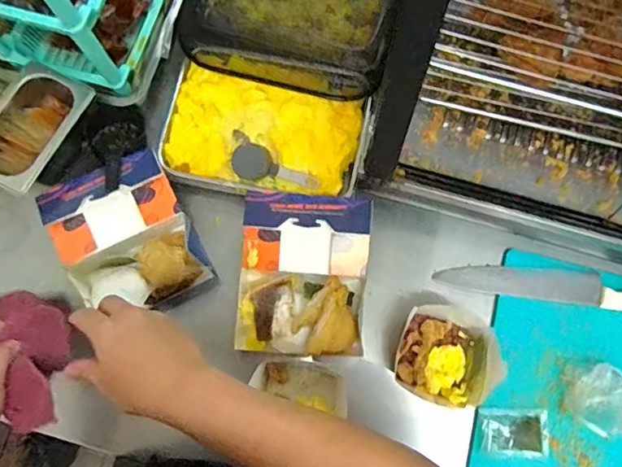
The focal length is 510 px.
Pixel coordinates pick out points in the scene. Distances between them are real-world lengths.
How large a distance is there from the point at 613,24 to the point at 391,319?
1.684 ft

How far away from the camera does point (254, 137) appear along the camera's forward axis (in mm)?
802

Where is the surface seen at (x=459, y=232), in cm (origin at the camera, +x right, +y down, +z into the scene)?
(23.3, -0.2, 79.1)

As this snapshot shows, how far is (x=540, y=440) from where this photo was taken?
68.5 cm

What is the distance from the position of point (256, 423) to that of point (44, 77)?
0.606 metres

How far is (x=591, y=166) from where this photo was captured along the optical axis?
26.17 inches

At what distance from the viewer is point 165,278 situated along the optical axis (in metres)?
0.708

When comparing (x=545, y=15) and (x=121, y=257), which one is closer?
(x=545, y=15)

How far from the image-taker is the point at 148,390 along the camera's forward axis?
1.516 feet

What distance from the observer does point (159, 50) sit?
2.580 feet

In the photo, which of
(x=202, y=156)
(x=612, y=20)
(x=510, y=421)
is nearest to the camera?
(x=612, y=20)

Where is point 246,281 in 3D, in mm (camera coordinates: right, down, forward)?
(-91, 68, 733)

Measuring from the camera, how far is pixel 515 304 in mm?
737

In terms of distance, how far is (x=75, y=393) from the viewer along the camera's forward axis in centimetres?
81.0

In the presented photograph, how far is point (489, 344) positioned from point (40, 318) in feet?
1.804

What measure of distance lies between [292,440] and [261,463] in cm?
3.1

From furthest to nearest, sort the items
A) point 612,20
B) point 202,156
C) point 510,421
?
point 202,156
point 510,421
point 612,20

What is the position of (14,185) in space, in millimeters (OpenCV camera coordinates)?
(-394, -63, 703)

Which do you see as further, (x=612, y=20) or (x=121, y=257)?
(x=121, y=257)

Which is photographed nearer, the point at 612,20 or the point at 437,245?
the point at 612,20

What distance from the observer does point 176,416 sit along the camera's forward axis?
0.453 metres

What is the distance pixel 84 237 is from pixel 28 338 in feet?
0.536

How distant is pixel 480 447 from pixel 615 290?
0.981ft
